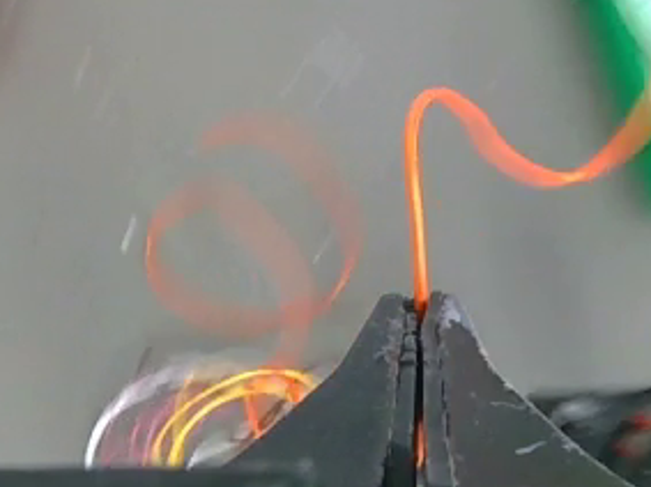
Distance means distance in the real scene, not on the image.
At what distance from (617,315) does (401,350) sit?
0.519 metres

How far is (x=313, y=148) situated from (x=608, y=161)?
218 mm

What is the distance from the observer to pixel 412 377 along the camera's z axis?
0.106m

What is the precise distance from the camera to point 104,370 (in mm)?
505

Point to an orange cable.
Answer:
[417,189]

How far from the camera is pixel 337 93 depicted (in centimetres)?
59.0

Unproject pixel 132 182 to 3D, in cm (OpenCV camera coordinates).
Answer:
(-11.2, -3.6, 53.7)

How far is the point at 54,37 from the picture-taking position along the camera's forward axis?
55.1 cm

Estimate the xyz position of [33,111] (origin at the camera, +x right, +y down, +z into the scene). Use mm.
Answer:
(-168, -77, 535)

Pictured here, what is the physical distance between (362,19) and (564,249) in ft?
0.687

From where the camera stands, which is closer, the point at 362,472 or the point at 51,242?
the point at 362,472

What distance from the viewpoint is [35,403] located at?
0.492m

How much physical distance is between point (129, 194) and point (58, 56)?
0.314ft

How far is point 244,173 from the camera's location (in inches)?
21.94

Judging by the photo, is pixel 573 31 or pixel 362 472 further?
pixel 573 31

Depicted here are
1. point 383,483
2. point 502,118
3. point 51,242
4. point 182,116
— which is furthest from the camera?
point 502,118

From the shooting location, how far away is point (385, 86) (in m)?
0.600

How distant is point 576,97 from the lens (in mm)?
640
